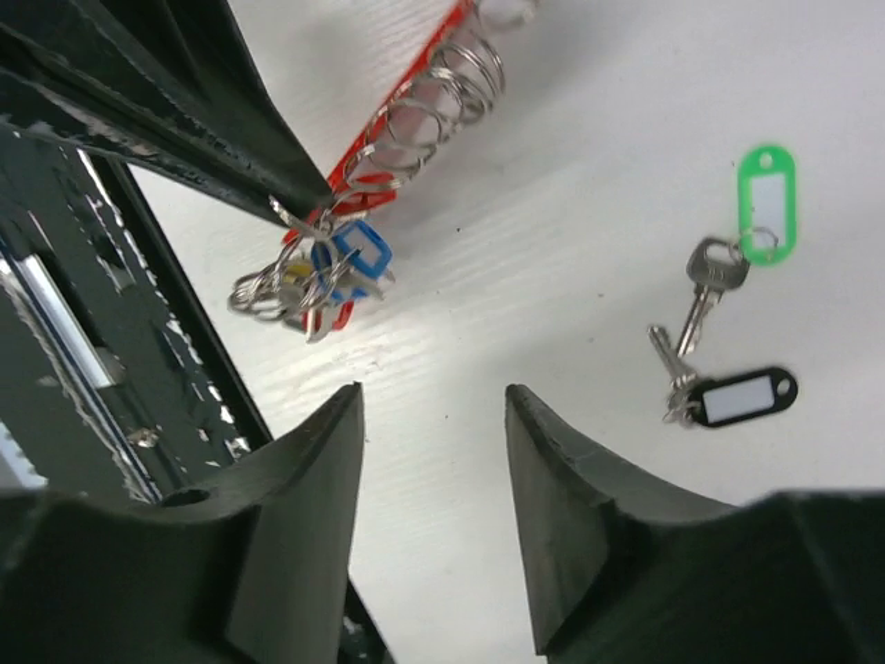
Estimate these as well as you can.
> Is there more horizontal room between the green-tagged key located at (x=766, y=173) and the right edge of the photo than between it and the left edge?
no
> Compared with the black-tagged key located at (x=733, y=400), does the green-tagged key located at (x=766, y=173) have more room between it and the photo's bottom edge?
yes
